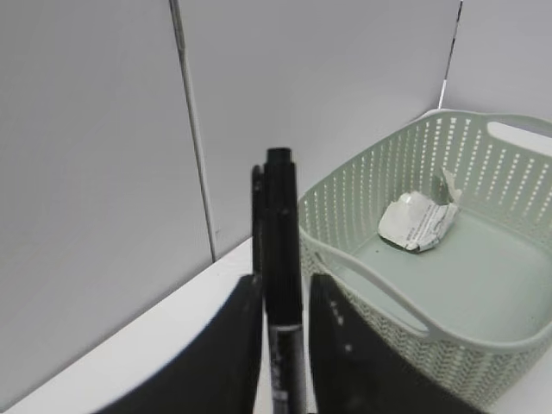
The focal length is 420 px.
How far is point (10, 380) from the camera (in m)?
0.254
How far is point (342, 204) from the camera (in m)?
0.316
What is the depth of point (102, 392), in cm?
26.8
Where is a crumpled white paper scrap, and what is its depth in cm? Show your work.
Location: (418, 222)
Edge pixels: (407, 193), (442, 237)
Span in the image = √((442 - 407)² + (237 - 193)²) = 56 px
True span ≈ 4.6 cm
Distance = focal length · true span / span in the image = 420 · 4.6 / 56 = 34.5 cm
